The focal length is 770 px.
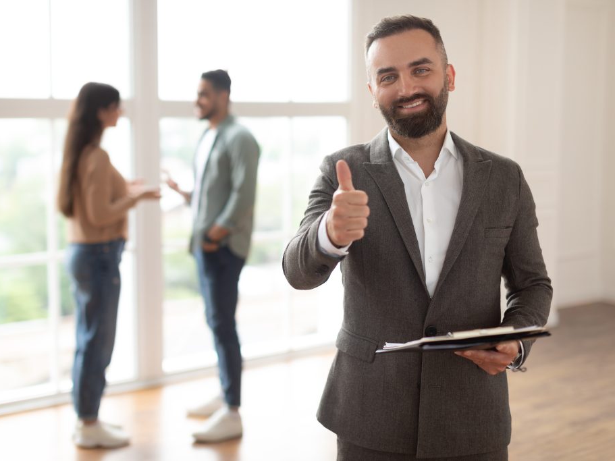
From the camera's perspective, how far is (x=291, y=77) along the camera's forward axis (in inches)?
194

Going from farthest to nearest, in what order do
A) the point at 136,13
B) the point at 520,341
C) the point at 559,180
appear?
the point at 559,180, the point at 136,13, the point at 520,341

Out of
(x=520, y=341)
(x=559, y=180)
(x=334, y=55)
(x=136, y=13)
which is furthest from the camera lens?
(x=559, y=180)

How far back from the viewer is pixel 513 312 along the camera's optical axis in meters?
1.77

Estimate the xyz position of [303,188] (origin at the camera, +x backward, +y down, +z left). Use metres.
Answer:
(-5.22, -0.28, 0.03)

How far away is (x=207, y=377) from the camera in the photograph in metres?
4.66

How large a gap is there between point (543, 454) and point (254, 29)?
9.61 feet

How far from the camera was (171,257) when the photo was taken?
7747 millimetres

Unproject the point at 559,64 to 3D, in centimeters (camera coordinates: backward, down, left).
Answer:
(-577, -125, -189)

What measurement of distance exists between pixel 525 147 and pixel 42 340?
4555 millimetres

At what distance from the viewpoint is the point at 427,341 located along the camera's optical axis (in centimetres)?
151

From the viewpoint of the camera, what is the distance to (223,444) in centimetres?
364

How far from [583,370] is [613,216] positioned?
230 cm

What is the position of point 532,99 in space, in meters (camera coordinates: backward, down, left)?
(-5.66, -0.97, -1.66)

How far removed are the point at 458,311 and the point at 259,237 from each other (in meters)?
3.13

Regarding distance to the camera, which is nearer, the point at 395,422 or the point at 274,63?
the point at 395,422

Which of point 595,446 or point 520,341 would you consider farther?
point 595,446

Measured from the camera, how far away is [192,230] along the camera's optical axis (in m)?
3.87

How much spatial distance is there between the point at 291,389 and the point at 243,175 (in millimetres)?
1449

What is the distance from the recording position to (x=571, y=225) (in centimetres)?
657

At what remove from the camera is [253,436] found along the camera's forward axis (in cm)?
372

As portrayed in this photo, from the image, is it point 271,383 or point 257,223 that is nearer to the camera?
point 271,383

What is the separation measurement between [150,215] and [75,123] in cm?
101
